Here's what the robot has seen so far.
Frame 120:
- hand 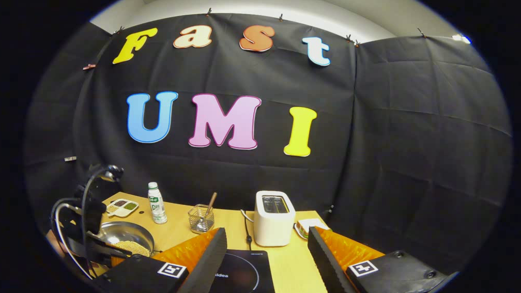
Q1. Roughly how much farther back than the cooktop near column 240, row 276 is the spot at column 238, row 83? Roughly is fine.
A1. About 0.57 meters.

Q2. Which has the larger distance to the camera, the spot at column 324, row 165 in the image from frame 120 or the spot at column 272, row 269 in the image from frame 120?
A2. The spot at column 324, row 165 in the image from frame 120.

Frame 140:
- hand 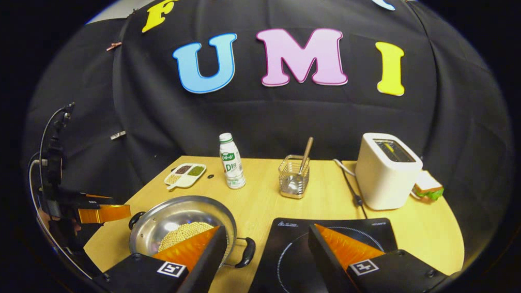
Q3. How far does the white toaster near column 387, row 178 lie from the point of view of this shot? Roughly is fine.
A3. About 0.29 meters.

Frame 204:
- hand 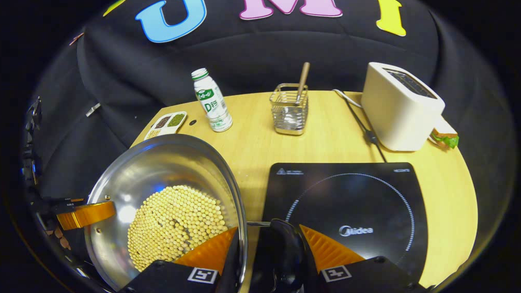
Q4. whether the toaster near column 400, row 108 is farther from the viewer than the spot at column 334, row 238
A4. Yes.

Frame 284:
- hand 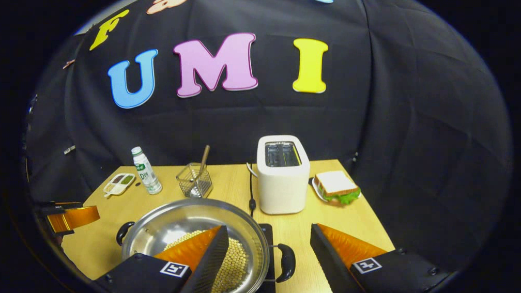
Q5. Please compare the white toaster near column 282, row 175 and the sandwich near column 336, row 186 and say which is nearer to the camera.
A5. The white toaster.

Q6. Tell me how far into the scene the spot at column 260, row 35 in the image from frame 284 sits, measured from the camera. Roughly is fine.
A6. About 0.58 meters.

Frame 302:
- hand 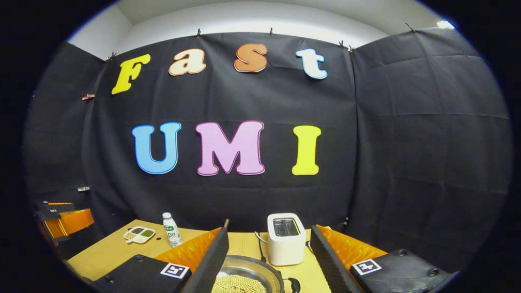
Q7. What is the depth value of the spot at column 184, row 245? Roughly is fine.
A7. About 0.09 meters.

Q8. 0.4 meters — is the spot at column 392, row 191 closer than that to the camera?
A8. No.

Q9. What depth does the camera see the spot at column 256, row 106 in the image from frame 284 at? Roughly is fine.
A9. About 0.73 meters.

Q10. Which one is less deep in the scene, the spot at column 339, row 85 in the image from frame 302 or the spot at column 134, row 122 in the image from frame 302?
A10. The spot at column 134, row 122 in the image from frame 302.

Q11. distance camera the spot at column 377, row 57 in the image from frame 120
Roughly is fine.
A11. About 0.79 meters.

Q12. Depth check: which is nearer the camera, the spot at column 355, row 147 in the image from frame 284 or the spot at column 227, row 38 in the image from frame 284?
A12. The spot at column 227, row 38 in the image from frame 284.

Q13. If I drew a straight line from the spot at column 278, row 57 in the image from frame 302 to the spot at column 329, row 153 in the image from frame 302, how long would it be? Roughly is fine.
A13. About 0.77 meters.

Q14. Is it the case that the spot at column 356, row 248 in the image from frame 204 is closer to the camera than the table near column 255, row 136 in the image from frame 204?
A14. Yes.

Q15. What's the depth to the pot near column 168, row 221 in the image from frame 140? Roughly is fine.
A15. About 0.34 meters.

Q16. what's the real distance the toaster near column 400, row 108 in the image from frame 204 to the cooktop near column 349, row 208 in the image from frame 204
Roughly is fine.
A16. About 0.23 meters.

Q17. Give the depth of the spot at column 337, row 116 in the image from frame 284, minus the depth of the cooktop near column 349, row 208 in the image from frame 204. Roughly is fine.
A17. 0.56 meters.

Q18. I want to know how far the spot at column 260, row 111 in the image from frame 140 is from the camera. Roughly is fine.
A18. About 0.75 meters.

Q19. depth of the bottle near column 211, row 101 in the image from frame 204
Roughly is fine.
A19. About 0.38 meters.

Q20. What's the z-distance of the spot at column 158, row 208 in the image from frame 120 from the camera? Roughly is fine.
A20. About 0.54 meters.

